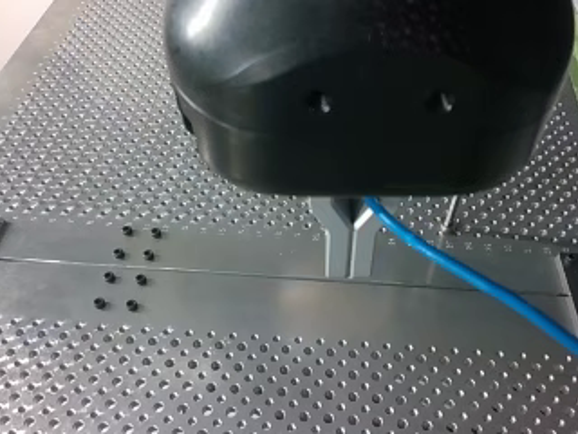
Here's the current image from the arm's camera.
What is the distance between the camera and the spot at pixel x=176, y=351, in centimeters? 48.7
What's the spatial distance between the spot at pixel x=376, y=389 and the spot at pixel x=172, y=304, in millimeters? 204
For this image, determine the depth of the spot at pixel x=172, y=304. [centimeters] 52.1
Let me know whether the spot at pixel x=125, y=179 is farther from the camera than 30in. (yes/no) No.
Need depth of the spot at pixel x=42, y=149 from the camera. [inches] 26.5
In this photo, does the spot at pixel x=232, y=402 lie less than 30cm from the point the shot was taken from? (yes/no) No.
